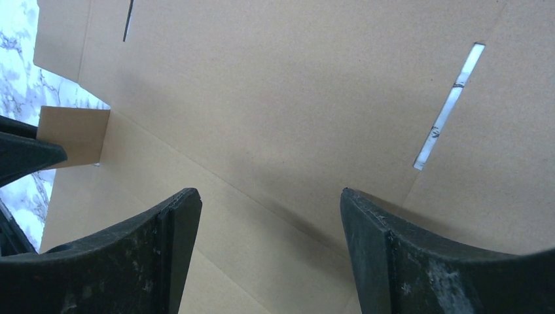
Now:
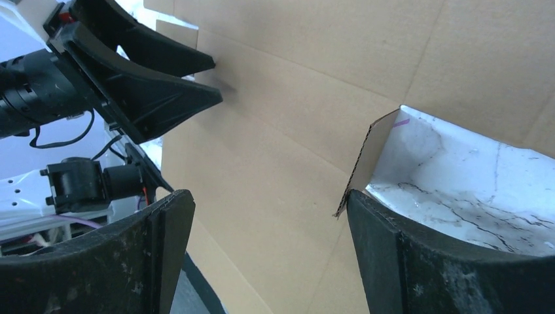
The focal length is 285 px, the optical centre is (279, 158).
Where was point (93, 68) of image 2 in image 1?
moved
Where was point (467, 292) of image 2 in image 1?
on the gripper
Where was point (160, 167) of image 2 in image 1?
[33, 241]
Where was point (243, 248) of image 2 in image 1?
out of view
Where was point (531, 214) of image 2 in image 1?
out of view
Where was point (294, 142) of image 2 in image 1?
[217, 266]
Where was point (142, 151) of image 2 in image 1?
[9, 214]
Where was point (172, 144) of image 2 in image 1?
[55, 218]
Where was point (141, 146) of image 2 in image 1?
[7, 207]
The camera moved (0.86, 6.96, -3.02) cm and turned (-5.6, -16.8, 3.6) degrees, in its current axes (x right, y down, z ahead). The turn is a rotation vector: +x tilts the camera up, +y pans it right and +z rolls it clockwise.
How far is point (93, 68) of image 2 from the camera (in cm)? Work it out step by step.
Match in image 1: it moved, so can't triangulate
Depth: about 20.3 cm
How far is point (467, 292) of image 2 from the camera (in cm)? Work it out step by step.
Match in image 1: it moves with the camera, so can't triangulate
Depth: about 5.4 cm
